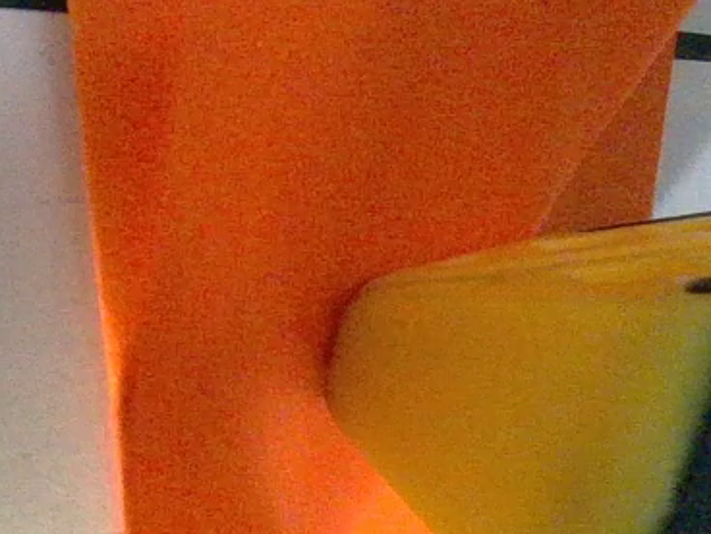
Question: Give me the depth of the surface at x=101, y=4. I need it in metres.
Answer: around 0.060 m

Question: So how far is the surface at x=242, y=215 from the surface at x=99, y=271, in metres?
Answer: around 0.015 m

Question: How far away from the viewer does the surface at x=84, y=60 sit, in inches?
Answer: around 2.4 in

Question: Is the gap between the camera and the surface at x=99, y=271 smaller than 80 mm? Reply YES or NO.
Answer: YES

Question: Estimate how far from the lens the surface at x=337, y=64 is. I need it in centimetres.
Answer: around 7.7 cm

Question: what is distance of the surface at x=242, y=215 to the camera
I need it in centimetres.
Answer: around 7.2 cm

